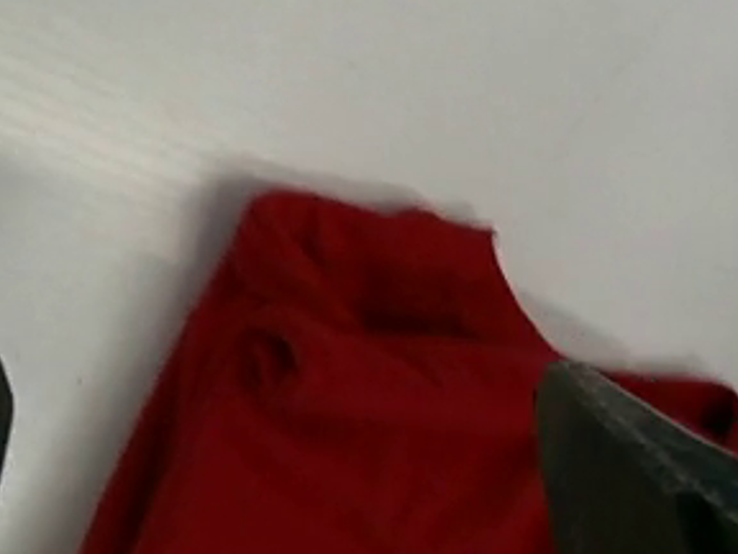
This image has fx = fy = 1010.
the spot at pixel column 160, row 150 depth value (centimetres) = 25
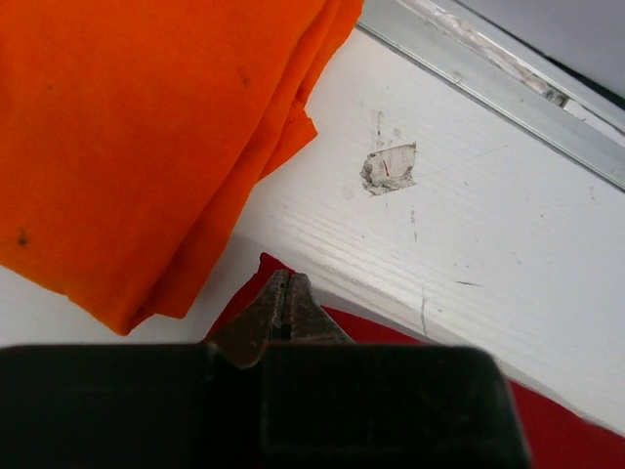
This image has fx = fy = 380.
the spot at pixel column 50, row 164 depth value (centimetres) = 14
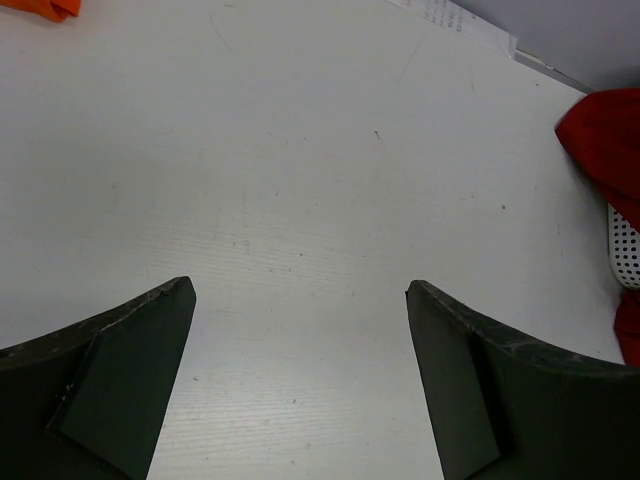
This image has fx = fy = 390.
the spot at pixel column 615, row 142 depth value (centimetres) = 54
